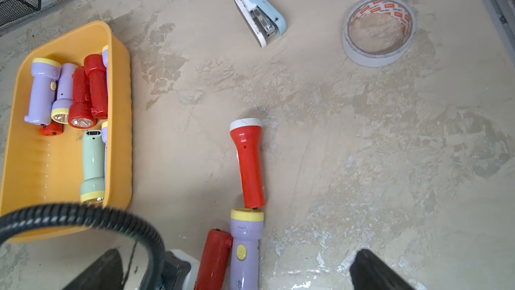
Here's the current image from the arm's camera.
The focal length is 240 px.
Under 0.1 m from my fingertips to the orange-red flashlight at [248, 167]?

Nope

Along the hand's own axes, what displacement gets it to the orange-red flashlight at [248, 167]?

Right 0.012 m / down 0.103 m / forward 0.216 m

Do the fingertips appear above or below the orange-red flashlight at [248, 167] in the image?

Below

